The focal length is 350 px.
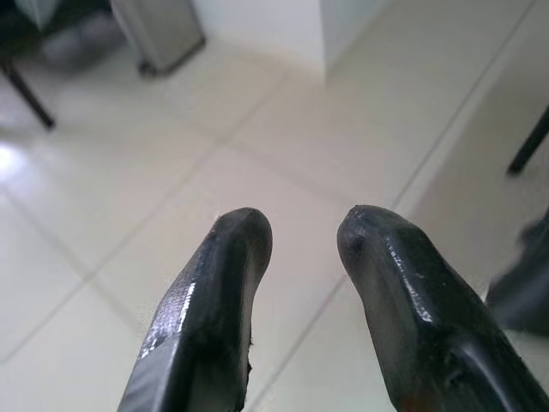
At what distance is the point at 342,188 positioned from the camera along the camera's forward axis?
827 mm

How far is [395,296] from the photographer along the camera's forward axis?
6.6 centimetres

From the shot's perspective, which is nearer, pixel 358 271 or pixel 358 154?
pixel 358 271

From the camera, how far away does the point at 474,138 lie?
0.851 metres

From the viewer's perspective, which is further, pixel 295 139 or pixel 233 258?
pixel 295 139

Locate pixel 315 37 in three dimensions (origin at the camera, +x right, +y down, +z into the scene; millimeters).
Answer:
(101, -448, 933)

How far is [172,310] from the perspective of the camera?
0.062 metres

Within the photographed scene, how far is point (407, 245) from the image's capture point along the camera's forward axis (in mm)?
68

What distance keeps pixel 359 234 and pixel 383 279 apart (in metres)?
0.017

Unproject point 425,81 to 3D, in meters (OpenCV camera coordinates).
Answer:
(0.404, -0.337, 0.955)

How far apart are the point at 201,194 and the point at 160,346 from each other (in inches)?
33.10

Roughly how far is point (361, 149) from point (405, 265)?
84.3cm

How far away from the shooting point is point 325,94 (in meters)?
1.001

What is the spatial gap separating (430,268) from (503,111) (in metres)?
0.998

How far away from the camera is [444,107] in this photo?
90.0cm

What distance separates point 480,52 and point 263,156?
68.2 centimetres

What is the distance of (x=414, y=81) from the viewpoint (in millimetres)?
962

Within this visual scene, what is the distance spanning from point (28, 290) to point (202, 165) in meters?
0.519

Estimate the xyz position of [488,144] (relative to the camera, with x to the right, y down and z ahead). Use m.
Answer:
(0.509, -0.146, 0.842)

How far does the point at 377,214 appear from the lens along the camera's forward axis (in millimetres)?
86
